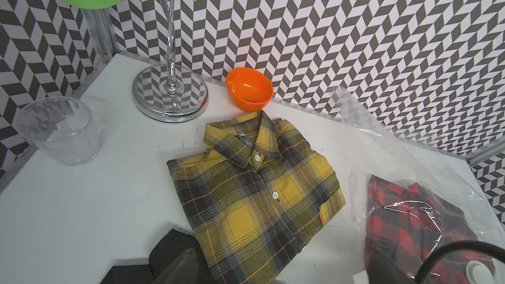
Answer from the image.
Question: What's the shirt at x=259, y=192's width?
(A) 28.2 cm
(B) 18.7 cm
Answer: A

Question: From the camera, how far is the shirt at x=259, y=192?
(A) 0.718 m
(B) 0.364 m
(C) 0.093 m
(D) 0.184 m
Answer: B

